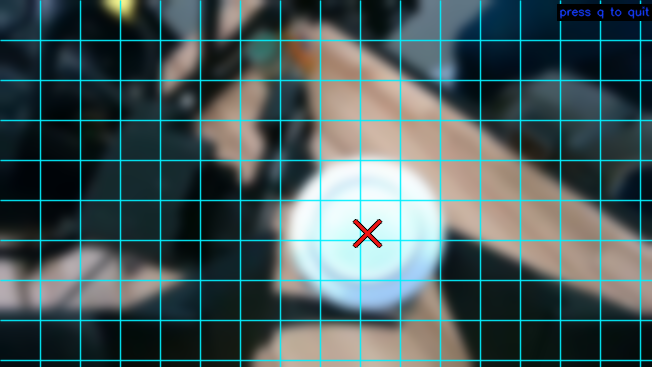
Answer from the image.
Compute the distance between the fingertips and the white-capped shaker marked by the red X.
2.0cm
